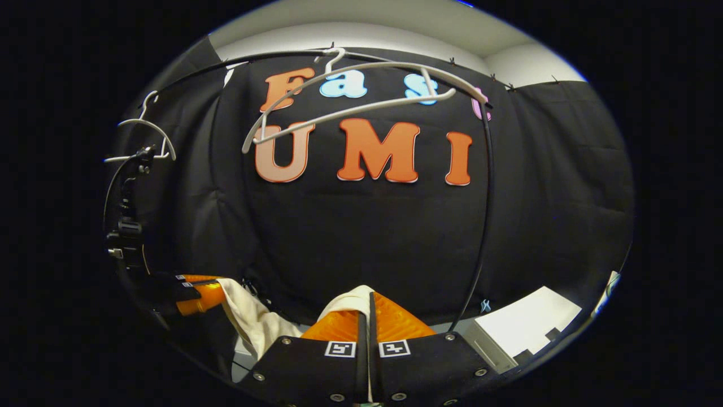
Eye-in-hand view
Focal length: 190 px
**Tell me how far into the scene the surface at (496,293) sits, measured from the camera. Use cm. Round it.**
102 cm

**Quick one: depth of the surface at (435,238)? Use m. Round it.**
0.93 m

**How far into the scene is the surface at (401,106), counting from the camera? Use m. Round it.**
0.78 m

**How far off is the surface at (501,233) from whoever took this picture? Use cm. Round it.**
93 cm

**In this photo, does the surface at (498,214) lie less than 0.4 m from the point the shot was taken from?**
no

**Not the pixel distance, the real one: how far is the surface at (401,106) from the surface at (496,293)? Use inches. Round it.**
66 in

